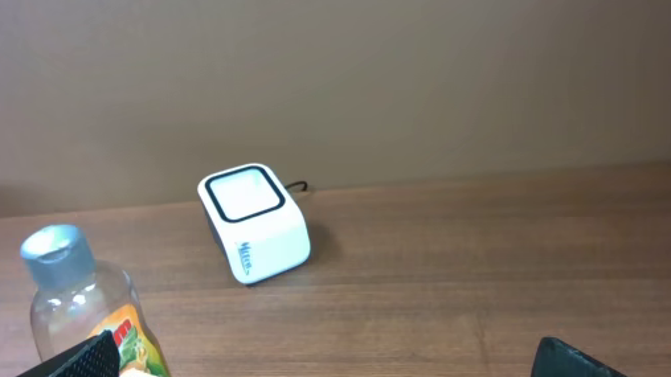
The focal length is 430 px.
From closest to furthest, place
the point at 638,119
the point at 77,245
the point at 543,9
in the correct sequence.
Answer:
the point at 77,245 < the point at 543,9 < the point at 638,119

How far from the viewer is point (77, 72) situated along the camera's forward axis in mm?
591

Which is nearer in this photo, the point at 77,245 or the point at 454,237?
the point at 77,245

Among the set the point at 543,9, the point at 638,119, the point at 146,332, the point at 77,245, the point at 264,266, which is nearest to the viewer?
the point at 77,245

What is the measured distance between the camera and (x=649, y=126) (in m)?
0.580

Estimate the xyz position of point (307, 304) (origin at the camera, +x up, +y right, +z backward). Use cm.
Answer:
(-11.0, -2.6, -40.3)

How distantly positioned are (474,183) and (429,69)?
0.170 metres

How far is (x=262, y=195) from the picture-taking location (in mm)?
473

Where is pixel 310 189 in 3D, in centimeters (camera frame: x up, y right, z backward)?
(-0.2, -3.8, -64.9)

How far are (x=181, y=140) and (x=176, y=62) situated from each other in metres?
0.112

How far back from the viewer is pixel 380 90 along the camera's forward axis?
0.578 m

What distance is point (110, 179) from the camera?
2.172 feet

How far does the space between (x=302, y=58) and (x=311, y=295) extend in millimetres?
313

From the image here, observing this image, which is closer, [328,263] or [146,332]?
[146,332]

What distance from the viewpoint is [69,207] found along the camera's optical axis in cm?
68.8

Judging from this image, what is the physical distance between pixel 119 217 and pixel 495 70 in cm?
57.5

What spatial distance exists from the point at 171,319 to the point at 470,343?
27.5 centimetres

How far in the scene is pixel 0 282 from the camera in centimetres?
51.0

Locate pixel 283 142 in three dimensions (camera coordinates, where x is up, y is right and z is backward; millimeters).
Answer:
(66, -74, -619)

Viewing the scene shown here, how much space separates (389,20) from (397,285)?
32.7cm

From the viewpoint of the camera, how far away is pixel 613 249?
1.409 ft

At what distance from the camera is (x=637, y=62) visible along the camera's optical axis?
0.545m

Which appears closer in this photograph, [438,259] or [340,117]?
[438,259]
